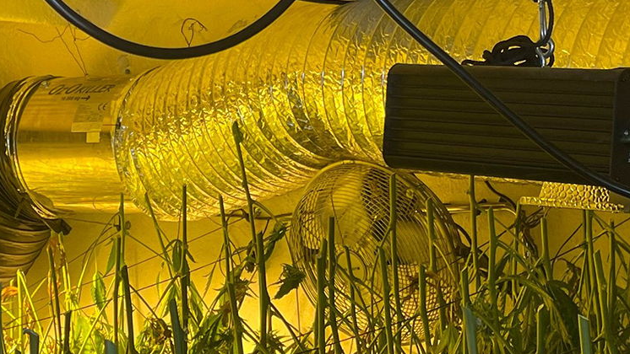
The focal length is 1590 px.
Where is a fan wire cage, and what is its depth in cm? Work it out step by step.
Position in the image: (374, 242)
Opposite edges: (315, 177), (439, 319)
Span in the image = sqrt((439 - 315)**2 + (319 - 177)**2) = 189 px
Actual span ~ 42.4 cm
Depth = focal length * actual span / span in the image = 1590 * 42.4 / 189 = 356.7 cm
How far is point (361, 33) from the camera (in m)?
3.340
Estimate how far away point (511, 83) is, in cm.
212.2
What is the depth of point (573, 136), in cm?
209.4
